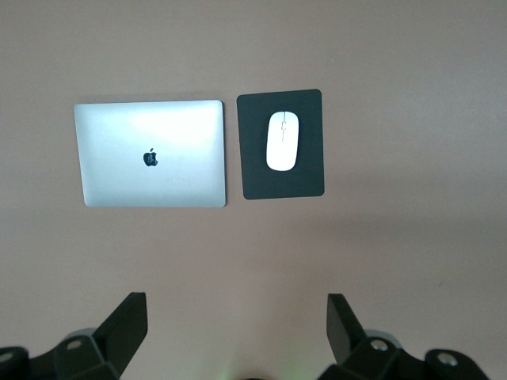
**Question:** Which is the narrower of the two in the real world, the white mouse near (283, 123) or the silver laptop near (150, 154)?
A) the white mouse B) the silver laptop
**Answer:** A

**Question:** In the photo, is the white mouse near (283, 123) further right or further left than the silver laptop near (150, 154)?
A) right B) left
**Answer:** A

